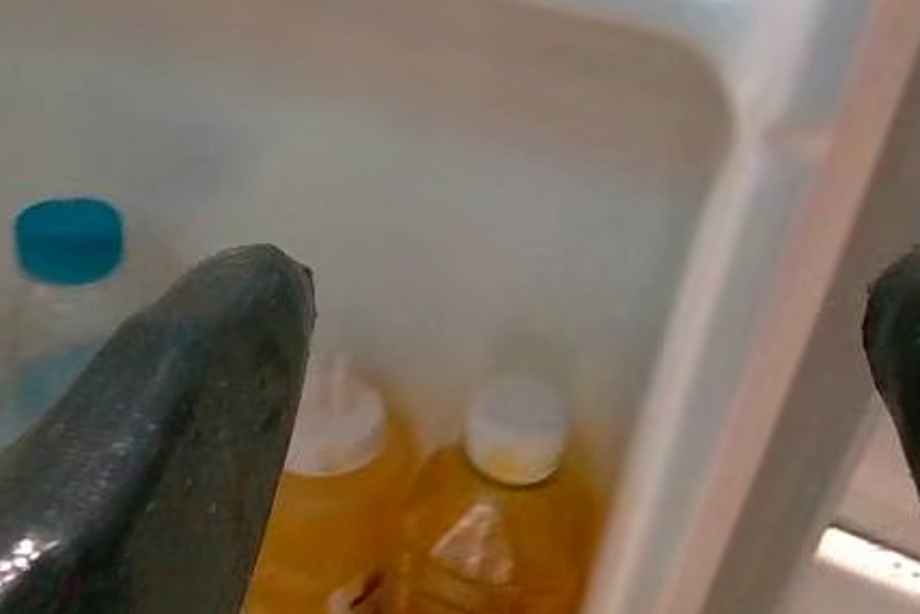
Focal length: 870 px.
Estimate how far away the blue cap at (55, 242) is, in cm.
24.9
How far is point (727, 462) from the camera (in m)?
0.18
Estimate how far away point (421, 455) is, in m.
0.29
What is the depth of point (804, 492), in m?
0.19
